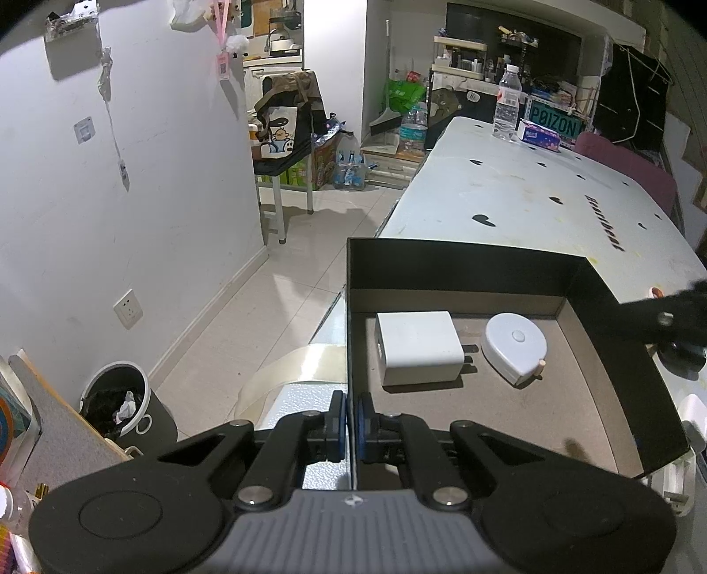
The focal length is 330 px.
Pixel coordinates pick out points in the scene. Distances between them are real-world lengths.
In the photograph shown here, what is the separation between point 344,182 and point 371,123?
18.26 inches

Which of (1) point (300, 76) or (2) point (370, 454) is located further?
(1) point (300, 76)

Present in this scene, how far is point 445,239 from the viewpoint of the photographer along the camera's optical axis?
34.2cm

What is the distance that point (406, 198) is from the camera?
0.406 meters

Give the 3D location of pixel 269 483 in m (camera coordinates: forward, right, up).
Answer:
(0.061, -0.017, -0.033)

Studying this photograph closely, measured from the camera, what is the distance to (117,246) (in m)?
0.715

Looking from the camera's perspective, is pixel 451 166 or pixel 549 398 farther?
pixel 451 166

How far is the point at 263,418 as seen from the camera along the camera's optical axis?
0.198 m

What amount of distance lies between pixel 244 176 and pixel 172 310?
58.0 cm

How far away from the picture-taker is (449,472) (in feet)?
0.208

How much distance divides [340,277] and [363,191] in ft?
2.926

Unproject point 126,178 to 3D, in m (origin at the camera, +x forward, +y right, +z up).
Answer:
(0.662, -0.602, 0.383)

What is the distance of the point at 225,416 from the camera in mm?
963

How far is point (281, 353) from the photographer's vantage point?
114.9cm

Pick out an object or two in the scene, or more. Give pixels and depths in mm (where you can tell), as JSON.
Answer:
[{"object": "pink chair", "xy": [628, 166]}, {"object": "black open box", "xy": [464, 263], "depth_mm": 222}, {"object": "white charger block", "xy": [418, 347], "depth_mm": 198}, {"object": "trash bin", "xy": [126, 404], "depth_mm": 733}, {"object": "white tape measure", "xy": [515, 347], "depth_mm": 215}]

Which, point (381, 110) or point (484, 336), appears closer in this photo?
point (484, 336)

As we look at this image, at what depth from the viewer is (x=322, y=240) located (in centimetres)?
162.5

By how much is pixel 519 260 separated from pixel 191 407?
3.428ft
